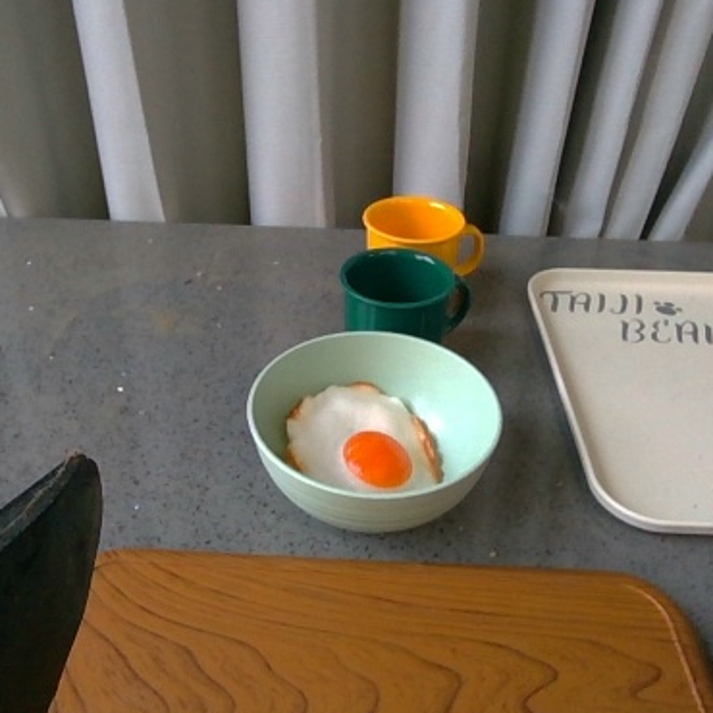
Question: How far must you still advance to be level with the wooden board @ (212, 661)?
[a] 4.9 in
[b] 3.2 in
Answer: a

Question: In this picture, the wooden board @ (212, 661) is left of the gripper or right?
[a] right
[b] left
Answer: b

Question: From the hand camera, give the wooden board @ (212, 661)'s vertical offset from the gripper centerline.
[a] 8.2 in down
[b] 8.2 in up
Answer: a

